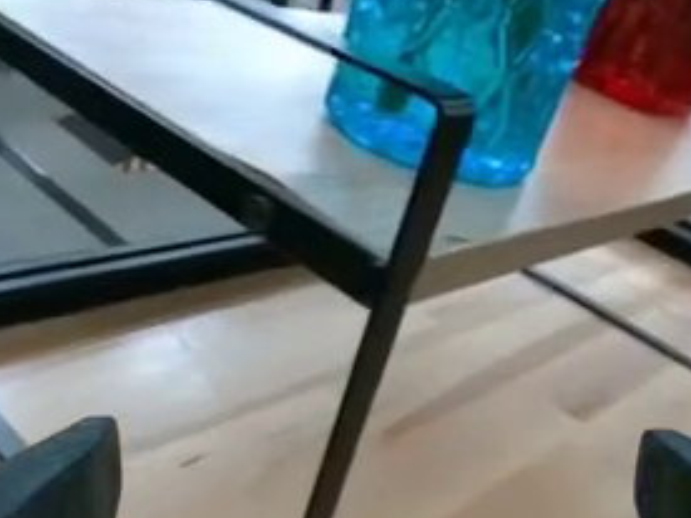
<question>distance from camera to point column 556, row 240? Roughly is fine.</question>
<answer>0.22 m</answer>
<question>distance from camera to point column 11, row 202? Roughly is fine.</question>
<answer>2.28 m</answer>
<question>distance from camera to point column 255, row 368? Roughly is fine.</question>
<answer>0.38 m</answer>
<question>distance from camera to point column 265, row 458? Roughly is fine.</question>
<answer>0.33 m</answer>
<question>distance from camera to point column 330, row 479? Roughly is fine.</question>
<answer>0.18 m</answer>
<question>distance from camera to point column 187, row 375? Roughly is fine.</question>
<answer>0.36 m</answer>
